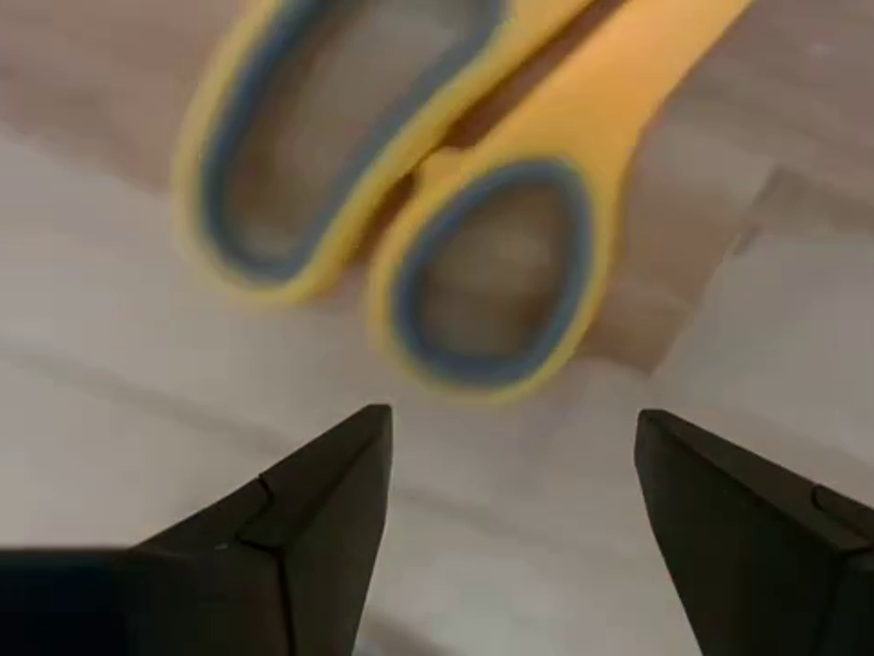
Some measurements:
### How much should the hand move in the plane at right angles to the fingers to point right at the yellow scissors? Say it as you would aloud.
Right five millimetres, then up fifty-two millimetres.

